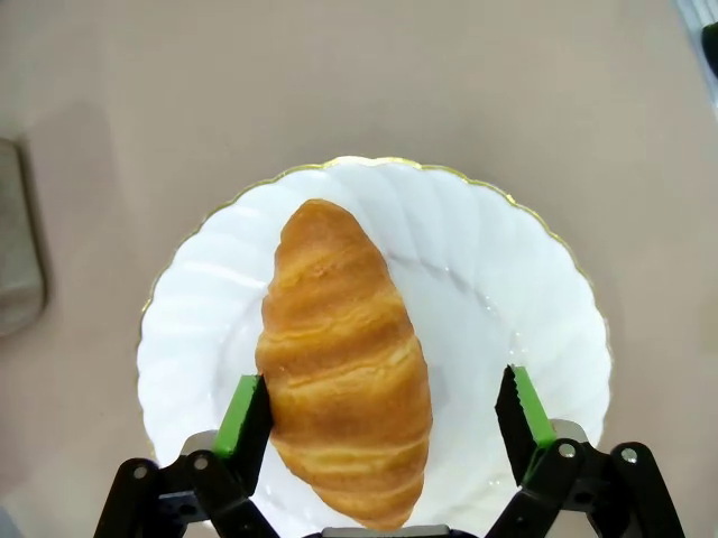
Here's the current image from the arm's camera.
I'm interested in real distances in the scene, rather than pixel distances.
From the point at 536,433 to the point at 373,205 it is 102 mm.
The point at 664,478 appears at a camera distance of 178 mm.
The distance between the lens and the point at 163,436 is 176 mm.
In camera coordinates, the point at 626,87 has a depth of 153 mm.
